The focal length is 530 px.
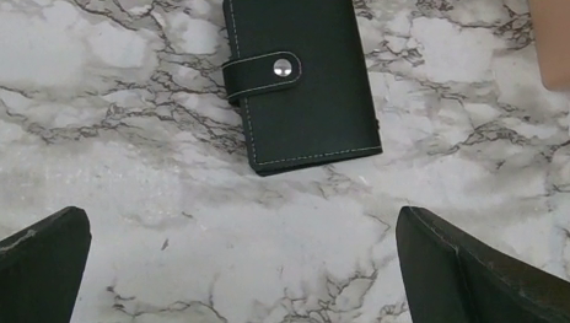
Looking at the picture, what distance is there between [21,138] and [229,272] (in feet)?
0.429

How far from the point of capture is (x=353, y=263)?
0.306 m

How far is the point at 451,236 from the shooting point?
0.118m

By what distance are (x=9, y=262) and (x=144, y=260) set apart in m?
0.185

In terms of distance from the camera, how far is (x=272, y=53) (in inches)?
11.10

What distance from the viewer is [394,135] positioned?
12.56 inches

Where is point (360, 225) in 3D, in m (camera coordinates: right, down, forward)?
(0.043, 0.037, 0.309)

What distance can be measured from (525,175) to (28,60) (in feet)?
0.980

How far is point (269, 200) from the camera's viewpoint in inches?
11.77

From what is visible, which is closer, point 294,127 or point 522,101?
point 294,127

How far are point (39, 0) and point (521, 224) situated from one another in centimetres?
31.0

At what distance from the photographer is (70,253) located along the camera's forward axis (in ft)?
0.437

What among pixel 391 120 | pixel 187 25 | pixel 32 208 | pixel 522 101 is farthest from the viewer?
pixel 522 101

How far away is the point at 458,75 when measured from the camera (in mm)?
332

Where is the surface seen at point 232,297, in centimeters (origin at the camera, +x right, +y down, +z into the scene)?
(-2.8, 7.4, 28.9)

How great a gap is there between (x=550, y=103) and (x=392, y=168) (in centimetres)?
11.9

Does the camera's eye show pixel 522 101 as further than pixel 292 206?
Yes

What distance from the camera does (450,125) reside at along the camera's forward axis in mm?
327

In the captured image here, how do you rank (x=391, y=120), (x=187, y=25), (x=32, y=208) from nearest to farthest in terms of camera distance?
(x=32, y=208)
(x=187, y=25)
(x=391, y=120)

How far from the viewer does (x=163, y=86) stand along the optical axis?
0.293m

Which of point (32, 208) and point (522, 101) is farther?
point (522, 101)

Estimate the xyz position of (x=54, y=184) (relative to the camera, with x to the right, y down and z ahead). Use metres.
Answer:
(-0.121, 0.012, 0.275)

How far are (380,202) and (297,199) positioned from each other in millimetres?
49
